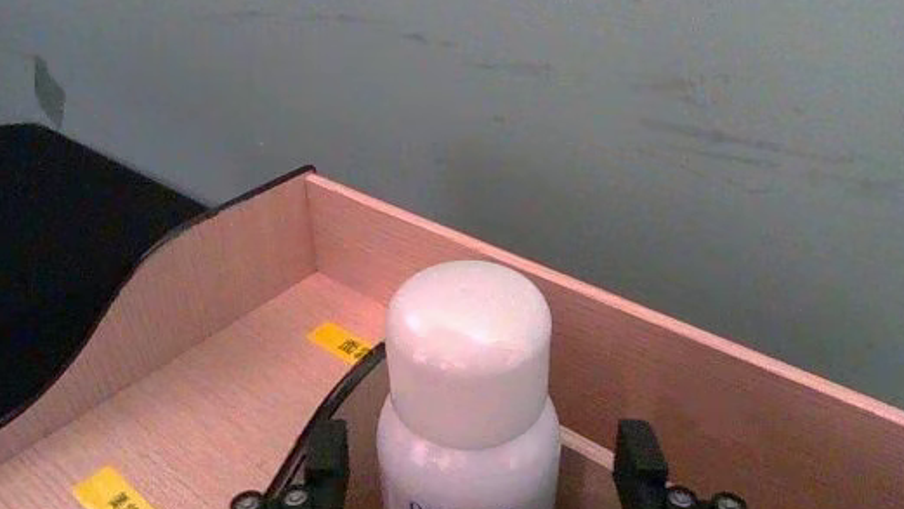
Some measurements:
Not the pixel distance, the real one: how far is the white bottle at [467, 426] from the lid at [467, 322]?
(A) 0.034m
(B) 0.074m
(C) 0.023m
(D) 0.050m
(C) 0.023m
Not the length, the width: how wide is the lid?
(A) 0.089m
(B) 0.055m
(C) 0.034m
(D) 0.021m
(C) 0.034m
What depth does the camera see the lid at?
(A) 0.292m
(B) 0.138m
(B) 0.138m
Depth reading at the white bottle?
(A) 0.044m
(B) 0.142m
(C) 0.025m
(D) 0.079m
(B) 0.142m
